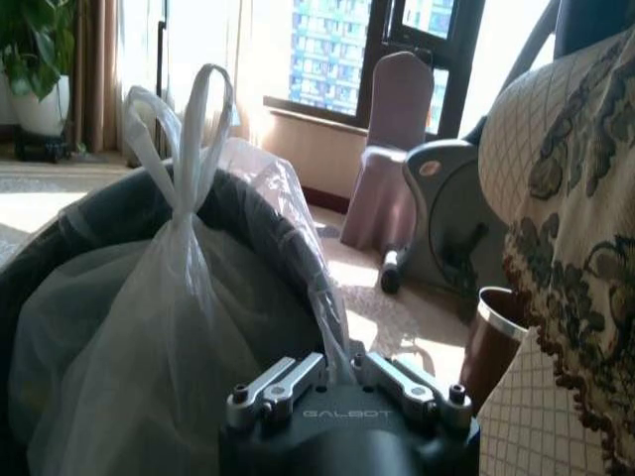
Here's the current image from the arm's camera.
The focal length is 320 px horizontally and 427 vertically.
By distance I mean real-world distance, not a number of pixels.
<question>What is the direct line distance between the point at [106, 44] and the point at [47, 85]?</question>
<answer>2.2 feet</answer>
<question>How much farther away does the point at [106, 44] sit than the point at [54, 298]?</question>
<answer>7.5 feet</answer>
<question>Which of the point at [60, 255] and the point at [47, 85] is at the front, depth-wise?</question>
<answer>the point at [60, 255]</answer>
<question>Estimate the distance from the camera to the point at [63, 415].</question>
<answer>0.5 feet</answer>
<question>What's the z-distance of the point at [60, 56] from the camera?</question>
<answer>6.6 feet</answer>
<question>Does the point at [463, 311] lie beyond 2 feet of the camera? Return a boolean.</question>
<answer>true</answer>
